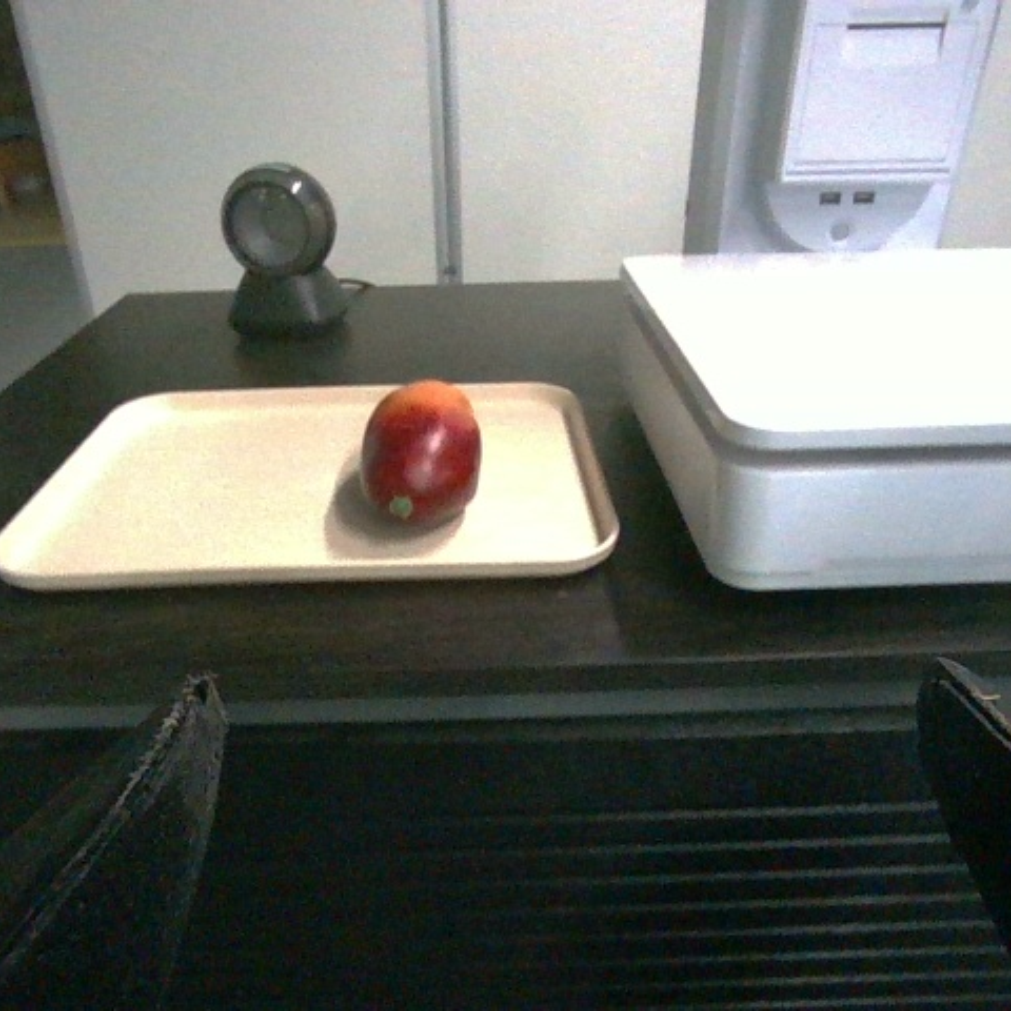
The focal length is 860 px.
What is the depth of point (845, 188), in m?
0.602
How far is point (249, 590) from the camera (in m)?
0.393
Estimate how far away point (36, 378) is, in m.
0.653
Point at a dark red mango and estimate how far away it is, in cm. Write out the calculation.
Pixel: (422, 451)
Opposite edges: (361, 452), (481, 452)
Apparent span = 481 - 361 = 120 px
Physical span ≈ 6.0 cm
Distance = focal length * physical span / apparent span = 860 * 6.0 / 120 = 43.0 cm
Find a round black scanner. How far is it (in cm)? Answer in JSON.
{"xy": [285, 251], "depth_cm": 70.1}
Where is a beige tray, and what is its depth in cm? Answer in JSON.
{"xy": [177, 496], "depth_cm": 47.4}
